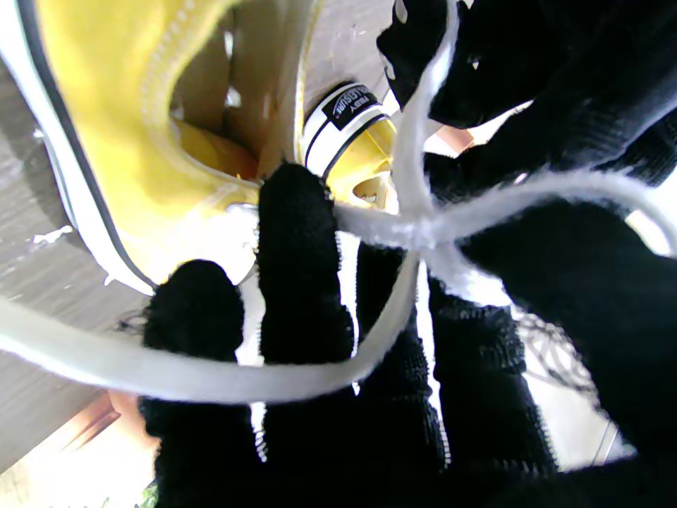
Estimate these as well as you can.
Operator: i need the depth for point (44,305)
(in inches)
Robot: The depth is 8.2 in.
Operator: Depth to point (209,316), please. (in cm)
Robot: The depth is 8.9 cm.
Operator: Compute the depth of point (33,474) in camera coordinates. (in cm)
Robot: It's roughly 38.5 cm from the lens.
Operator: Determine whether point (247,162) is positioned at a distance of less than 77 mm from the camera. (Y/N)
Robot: N
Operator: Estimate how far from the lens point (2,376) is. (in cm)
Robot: 23.4 cm, roughly.
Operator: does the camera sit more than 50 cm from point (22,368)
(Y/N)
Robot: N
